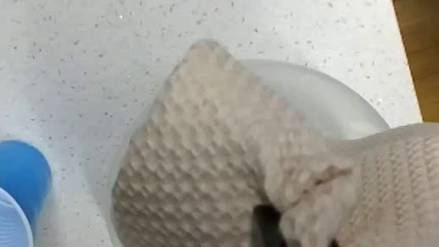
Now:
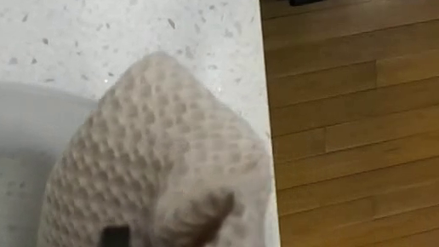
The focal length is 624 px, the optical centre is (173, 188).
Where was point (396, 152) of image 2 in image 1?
out of view
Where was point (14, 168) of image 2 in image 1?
hidden
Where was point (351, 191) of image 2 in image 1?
out of view
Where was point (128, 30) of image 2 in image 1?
[303, 16]
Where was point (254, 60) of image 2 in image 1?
[387, 18]
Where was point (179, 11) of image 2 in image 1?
out of view
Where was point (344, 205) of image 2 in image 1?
out of view
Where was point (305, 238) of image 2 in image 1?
out of view
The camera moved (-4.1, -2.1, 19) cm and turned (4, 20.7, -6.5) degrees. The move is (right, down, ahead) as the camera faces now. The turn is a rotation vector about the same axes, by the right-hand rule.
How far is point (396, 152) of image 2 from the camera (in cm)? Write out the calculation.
Match in image 1: out of view, so can't triangulate
Depth by eye ≈ 122.8 cm
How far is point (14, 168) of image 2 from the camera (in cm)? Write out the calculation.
Match in image 1: hidden, so can't triangulate
Depth by eye ≈ 26.8 cm
